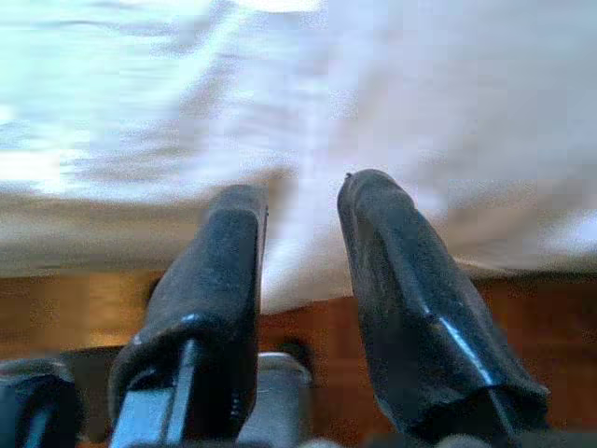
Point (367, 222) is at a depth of 74 mm.
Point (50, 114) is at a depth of 230 mm.
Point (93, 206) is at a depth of 238 mm.
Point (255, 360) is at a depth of 65 mm.
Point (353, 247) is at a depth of 84 mm.
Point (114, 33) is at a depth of 226 mm.
